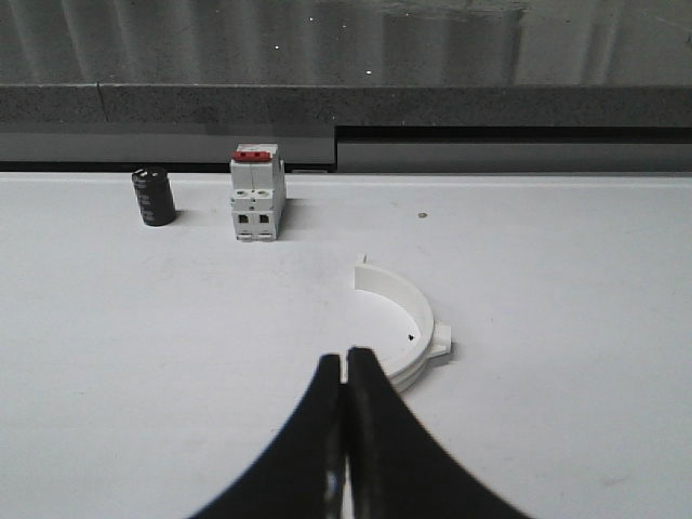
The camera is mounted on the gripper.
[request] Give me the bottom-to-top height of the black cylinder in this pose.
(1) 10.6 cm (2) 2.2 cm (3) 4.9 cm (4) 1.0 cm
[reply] (3)
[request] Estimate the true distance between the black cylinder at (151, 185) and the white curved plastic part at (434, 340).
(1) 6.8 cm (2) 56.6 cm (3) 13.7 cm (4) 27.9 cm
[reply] (4)
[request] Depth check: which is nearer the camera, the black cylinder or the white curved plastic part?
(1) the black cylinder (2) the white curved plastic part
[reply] (2)
